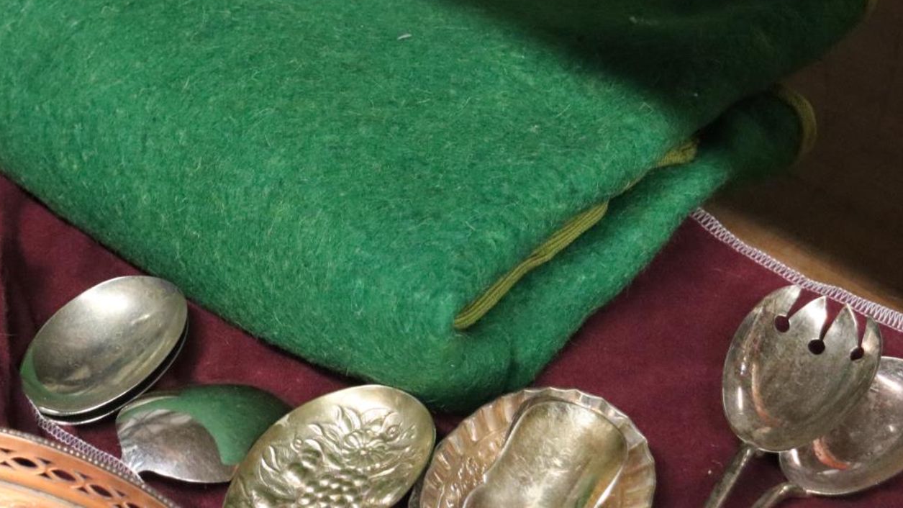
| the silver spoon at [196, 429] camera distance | 76.1 centimeters |
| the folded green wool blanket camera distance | 82.2 centimeters |
